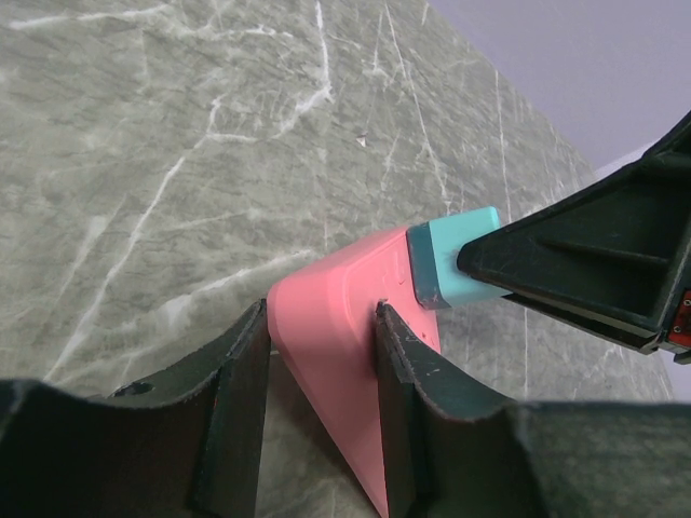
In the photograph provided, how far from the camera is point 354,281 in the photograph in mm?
143

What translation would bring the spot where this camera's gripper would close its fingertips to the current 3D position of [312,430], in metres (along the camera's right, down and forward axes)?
(-0.008, 0.058, 0.040)

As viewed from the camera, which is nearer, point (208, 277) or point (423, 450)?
point (423, 450)

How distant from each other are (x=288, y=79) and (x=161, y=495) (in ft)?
0.844

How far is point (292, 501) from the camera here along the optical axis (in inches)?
6.73

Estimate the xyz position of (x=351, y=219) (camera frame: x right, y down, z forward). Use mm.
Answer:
(5, -26, 260)

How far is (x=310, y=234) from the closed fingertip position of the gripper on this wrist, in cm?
9.0

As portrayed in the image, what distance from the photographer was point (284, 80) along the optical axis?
0.267 metres

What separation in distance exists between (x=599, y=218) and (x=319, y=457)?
0.154 meters

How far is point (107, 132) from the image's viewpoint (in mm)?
176

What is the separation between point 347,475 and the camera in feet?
0.631

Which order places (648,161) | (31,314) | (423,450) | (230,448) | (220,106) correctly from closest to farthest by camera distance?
1. (423,450)
2. (230,448)
3. (31,314)
4. (648,161)
5. (220,106)

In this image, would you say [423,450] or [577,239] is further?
[577,239]

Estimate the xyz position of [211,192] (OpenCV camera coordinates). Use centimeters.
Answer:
(-6.3, -3.3, 19.9)

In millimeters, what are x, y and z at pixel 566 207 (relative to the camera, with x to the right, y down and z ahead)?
(91, -22, 173)

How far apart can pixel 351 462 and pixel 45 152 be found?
0.541 feet

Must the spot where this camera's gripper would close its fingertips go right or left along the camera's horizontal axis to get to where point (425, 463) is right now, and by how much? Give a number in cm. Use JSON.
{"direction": "right", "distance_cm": 1.8}

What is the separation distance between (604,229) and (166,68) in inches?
8.35

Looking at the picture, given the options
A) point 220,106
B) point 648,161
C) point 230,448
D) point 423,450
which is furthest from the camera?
point 220,106

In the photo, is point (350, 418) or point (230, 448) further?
point (350, 418)

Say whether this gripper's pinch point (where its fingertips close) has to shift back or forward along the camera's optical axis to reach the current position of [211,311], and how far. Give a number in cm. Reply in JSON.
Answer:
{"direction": "forward", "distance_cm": 2.8}

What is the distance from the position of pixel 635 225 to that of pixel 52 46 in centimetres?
24.4

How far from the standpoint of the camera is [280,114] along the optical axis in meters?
0.251

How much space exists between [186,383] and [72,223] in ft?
0.359

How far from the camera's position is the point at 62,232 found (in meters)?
0.151

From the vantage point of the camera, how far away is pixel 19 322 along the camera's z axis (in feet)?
0.437

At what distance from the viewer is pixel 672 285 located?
141mm
